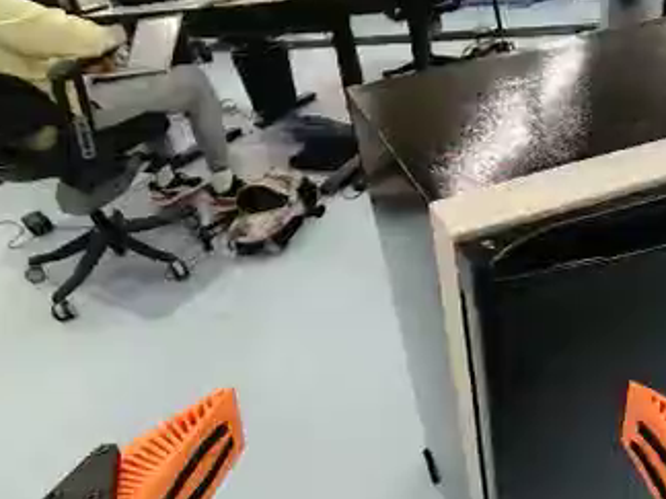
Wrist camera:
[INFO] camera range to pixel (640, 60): 0.49 m
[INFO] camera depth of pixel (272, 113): 3.66 m
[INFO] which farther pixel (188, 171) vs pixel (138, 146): pixel (188, 171)
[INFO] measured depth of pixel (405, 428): 1.12 m
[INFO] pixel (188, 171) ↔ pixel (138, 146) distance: 0.99 m
